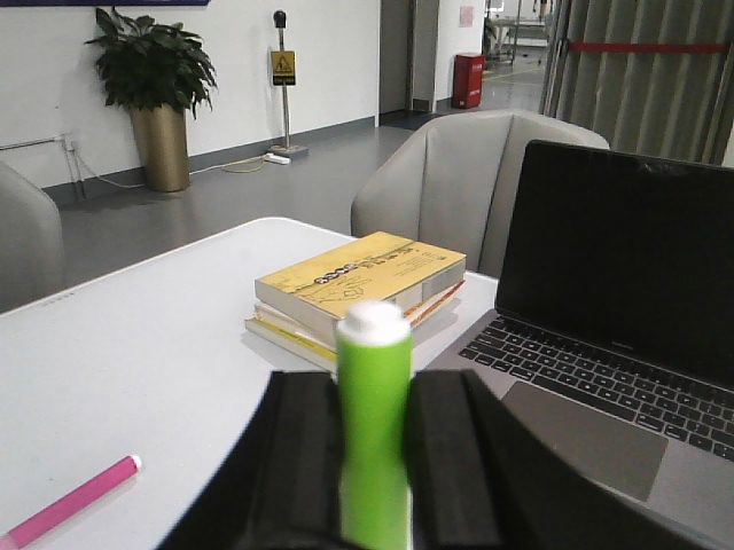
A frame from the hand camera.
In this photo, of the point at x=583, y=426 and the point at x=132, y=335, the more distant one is the point at x=132, y=335.
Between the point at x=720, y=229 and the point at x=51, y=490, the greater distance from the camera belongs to the point at x=720, y=229.
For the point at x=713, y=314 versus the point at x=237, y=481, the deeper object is the point at x=713, y=314.
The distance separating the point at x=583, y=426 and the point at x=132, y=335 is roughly 19.1 inches.
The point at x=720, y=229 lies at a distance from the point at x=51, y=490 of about 24.5 inches.
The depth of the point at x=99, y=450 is 19.0 inches.
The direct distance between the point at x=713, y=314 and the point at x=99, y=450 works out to 22.7 inches.
